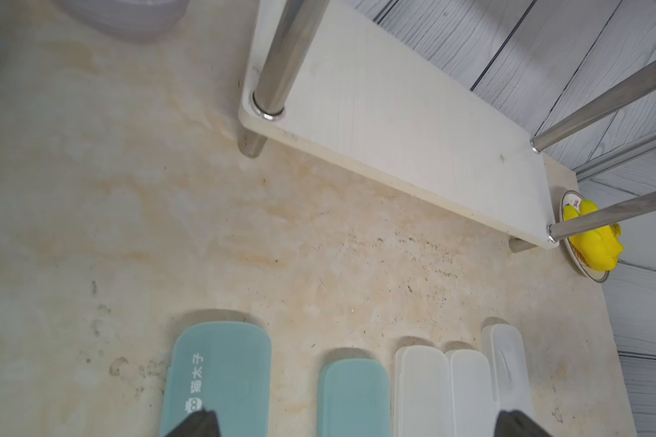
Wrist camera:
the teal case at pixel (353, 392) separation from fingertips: 204 millimeters
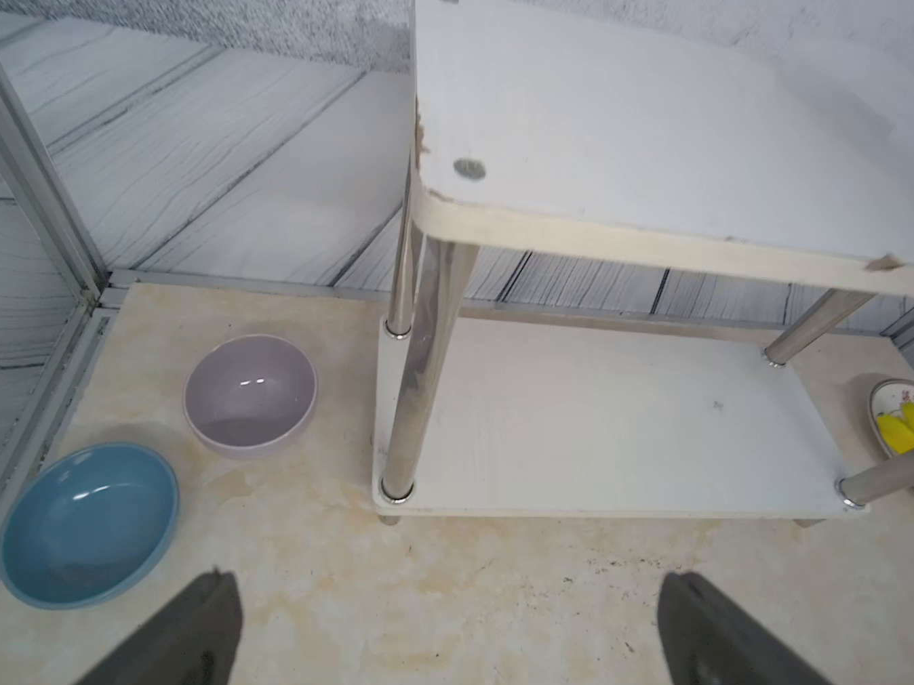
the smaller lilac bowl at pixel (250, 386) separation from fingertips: 398 millimeters
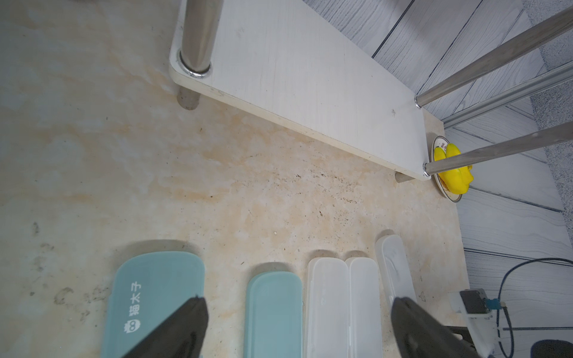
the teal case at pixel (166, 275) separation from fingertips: 157 millimeters
